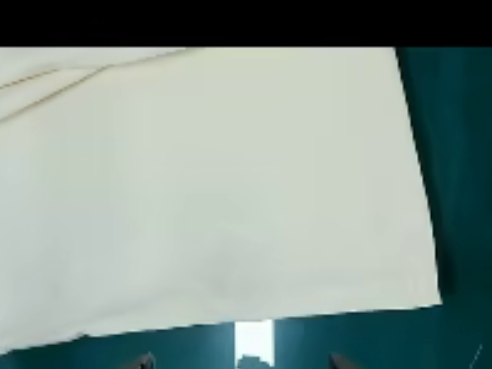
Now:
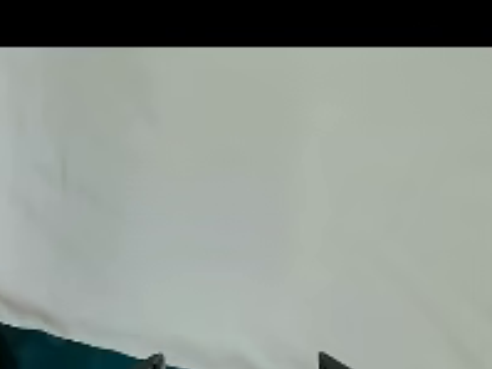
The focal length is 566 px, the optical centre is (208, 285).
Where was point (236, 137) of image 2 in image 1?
[155, 190]
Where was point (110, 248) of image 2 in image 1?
[60, 307]
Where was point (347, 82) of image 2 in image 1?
[235, 131]
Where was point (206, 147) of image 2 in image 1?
[132, 202]
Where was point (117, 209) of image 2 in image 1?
[63, 269]
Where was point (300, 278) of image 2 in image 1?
[225, 304]
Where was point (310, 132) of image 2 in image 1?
[213, 176]
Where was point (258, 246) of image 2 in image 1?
[186, 281]
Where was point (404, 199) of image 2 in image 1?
[297, 218]
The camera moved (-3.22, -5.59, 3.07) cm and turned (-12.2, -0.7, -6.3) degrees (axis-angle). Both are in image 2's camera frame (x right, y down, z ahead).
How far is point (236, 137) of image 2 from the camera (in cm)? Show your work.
Match in image 1: (155, 190)
Lens distortion: small
With the camera's turn undone = (155, 190) rotated by (12.2, 0.7, 6.3) degrees = (177, 54)
Shift in y = 54 - 137 = -83 px
Pixels from centre = 54 - 285 = -231 px
Depth = (focal length × move down - pixels from centre × move ahead) / shift = (566 × (-5.59) - (-231) × 3.07) / (-83) = (-3163.94 - (-709.17)) / (-83) = -2454.77 / (-83) = 29.6 cm
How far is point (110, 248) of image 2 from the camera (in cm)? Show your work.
Match in image 1: (60, 307)
Lens distortion: small
With the camera's turn undone = (60, 307) rotated by (12.2, 0.7, 6.3) degrees = (70, 169)
Shift in y = 169 - 248 = -79 px
Pixels from centre = 169 - 285 = -116 px
Depth = (focal length × move down - pixels from centre × move ahead) / shift = (566 × (-5.59) - (-116) × 3.07) / (-79) = (-3163.94 - (-356.12)) / (-79) = -2807.82 / (-79) = 35.5 cm
